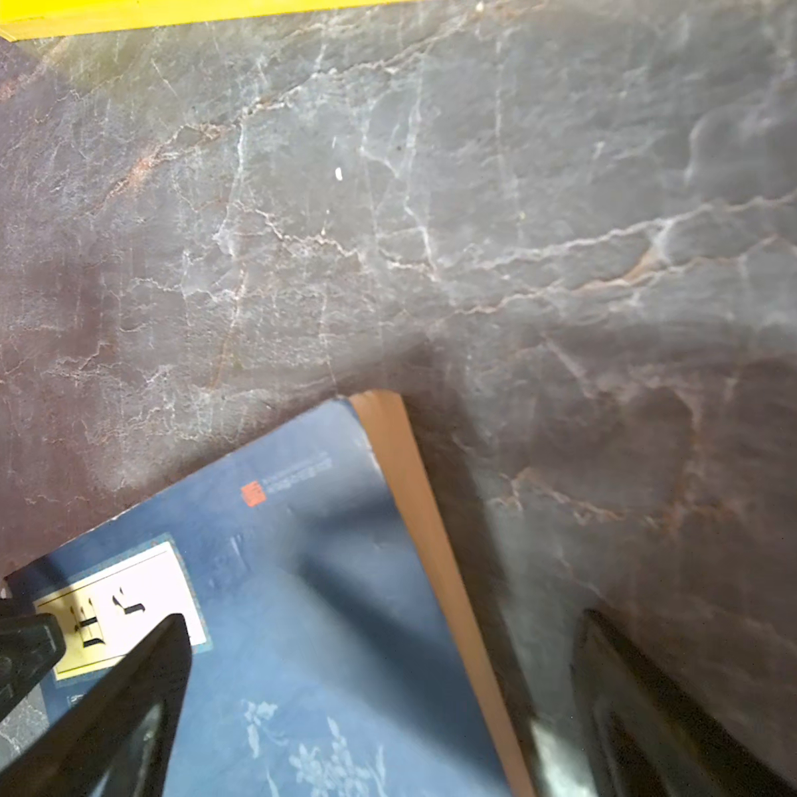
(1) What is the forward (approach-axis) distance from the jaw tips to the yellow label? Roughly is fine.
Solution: Around 5 centimeters.
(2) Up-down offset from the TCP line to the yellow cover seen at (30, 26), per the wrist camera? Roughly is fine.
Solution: 14 centimeters up.
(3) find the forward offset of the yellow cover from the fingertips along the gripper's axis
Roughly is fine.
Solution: Around 23 centimeters.
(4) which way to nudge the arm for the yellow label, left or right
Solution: Left.
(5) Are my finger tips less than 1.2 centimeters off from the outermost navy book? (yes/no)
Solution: No.
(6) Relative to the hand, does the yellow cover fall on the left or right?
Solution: Left.
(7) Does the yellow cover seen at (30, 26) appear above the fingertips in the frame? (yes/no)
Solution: Yes.
